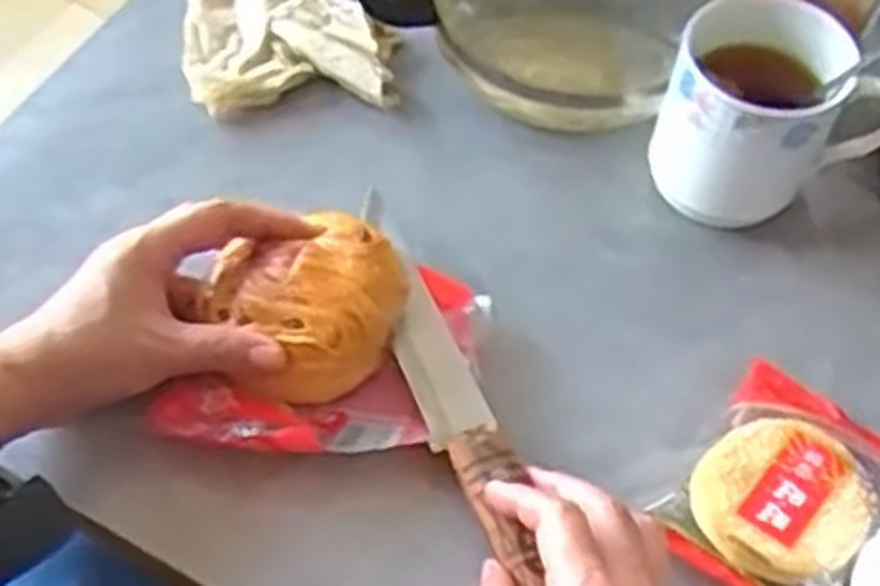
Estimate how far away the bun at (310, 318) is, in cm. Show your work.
Opposite edges: (195, 307), (405, 307)
Real size: about 9.5 cm
Size in pixels = 405 - 195 = 210 px
Focal length: about 1150 px
Distance = focal length * real size / size in pixels = 1150 * 9.5 / 210 = 52.0 cm
